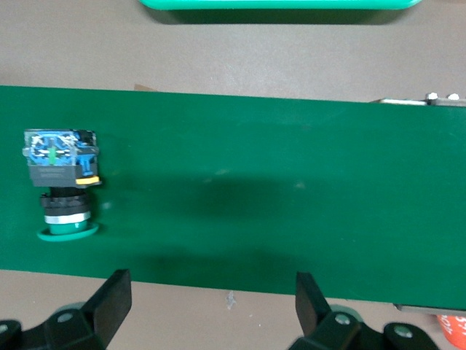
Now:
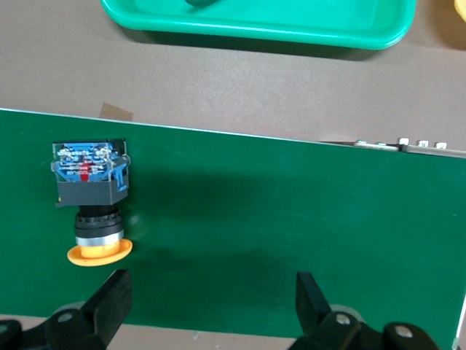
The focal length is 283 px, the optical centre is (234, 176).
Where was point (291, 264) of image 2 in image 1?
[321, 223]
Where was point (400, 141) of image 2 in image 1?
[429, 97]
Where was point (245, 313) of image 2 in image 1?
[277, 272]
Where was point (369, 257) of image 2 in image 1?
[400, 214]
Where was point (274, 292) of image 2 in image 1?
[305, 251]
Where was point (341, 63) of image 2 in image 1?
[364, 28]
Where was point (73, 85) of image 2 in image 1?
[107, 69]
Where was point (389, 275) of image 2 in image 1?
[422, 232]
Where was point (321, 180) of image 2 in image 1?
[348, 138]
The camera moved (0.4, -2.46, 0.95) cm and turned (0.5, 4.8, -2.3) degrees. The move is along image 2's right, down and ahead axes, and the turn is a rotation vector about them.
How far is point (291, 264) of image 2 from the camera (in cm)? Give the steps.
Same point in image 1: (321, 223)
Lens distortion: small
Corrected for the turn = (321, 223) rotated by (-0.5, -4.8, 2.3) degrees = (294, 227)
Parallax in y = 227 - 264 = -37 px
Pixels from centre = 227 - 176 = 51 px
Depth = (focal length * move down - pixels from centre * move ahead) / parallax = (283 * (-2.46) - 51 * 0.95) / (-37) = (-696.18 - 48.45) / (-37) = -744.63 / (-37) = 20.1 cm
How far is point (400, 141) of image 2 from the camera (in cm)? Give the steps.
Same point in image 1: (429, 97)
Lens distortion: small
Corrected for the turn = (429, 97) rotated by (-0.5, -4.8, 2.3) degrees = (398, 111)
Parallax in y = 111 - 141 = -30 px
Pixels from centre = 111 - 176 = -65 px
Depth = (focal length * move down - pixels from centre * move ahead) / parallax = (283 * (-2.46) - (-65) * 0.95) / (-30) = (-696.18 - (-61.75)) / (-30) = -634.43 / (-30) = 21.1 cm
